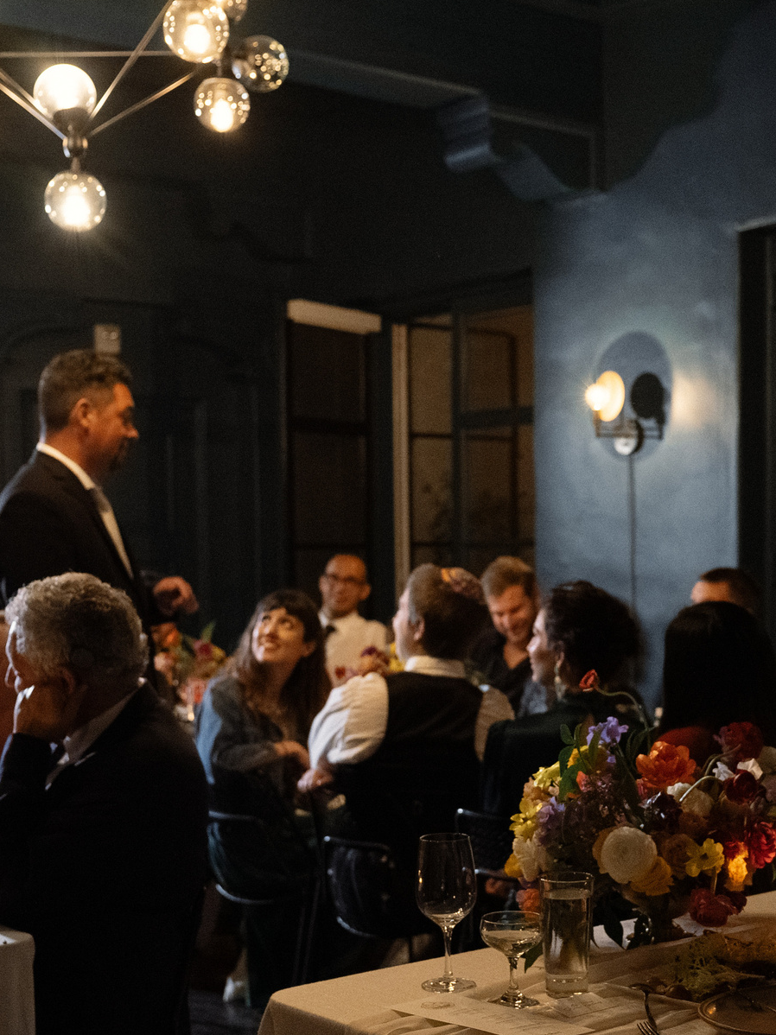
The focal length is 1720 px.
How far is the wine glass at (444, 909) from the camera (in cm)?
235.5
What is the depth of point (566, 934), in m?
2.248
